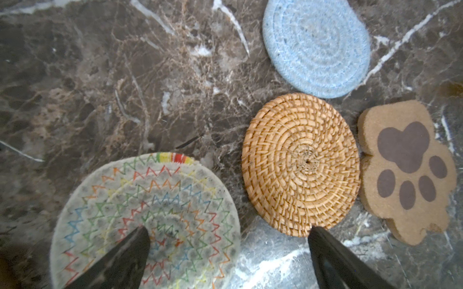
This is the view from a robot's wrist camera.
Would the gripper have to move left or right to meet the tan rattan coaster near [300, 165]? Right, I think.
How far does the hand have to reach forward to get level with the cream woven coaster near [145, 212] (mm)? The cream woven coaster near [145, 212]: 11 millimeters.
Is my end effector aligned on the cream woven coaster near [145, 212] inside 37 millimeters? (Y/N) N
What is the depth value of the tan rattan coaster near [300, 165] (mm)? Estimated at 129 millimeters.
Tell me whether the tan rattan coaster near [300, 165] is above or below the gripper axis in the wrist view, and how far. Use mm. Move 16 millimeters up.
